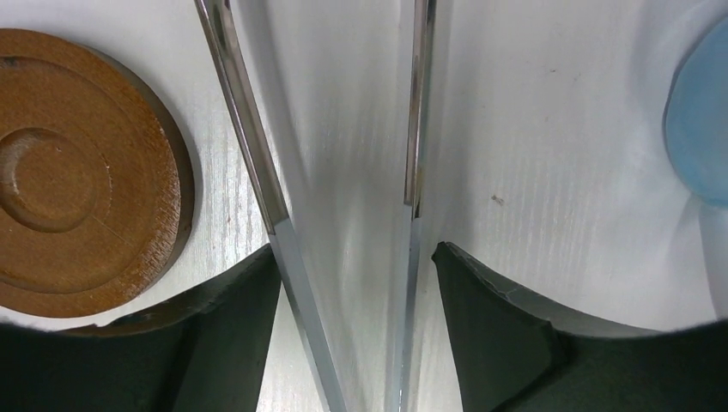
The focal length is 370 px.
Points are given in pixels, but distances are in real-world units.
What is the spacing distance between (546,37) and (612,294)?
4.24 inches

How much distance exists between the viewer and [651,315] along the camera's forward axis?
6.15 inches

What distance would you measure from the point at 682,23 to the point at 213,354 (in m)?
0.184

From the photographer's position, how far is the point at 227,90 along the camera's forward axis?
13.9cm

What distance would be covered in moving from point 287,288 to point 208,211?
4.5cm

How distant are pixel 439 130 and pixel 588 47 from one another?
6.1cm

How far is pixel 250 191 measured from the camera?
0.485ft

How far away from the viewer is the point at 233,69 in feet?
0.452

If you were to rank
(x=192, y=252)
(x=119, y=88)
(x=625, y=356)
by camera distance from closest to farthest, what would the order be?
1. (x=625, y=356)
2. (x=119, y=88)
3. (x=192, y=252)

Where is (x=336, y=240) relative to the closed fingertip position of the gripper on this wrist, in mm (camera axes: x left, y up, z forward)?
(9, 3, 2)

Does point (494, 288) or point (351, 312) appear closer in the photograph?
point (494, 288)

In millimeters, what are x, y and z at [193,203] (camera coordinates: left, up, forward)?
(68, 1, 148)

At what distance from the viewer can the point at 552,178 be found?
144 mm

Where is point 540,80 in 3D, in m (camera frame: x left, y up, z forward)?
(-0.066, 0.047, 0.137)

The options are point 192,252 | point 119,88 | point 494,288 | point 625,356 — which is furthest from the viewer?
point 192,252

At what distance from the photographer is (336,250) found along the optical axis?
5.99 inches

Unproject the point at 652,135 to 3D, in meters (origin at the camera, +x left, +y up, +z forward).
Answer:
(-0.111, 0.028, 0.140)

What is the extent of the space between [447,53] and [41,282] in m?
0.183

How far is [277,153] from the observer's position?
144 mm

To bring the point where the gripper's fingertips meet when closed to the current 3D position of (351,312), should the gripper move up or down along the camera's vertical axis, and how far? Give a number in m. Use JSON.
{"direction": "down", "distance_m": 0.028}

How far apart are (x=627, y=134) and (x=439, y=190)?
0.074 metres

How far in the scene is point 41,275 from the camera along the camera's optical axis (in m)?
0.147

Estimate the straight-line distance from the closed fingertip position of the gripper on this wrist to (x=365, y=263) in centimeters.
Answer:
0.8

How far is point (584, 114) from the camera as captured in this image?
0.456 ft

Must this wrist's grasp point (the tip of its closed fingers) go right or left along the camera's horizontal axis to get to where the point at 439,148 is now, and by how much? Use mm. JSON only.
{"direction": "right", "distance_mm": 31}

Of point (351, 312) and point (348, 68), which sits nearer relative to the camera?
point (348, 68)

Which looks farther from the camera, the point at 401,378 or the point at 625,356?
the point at 401,378
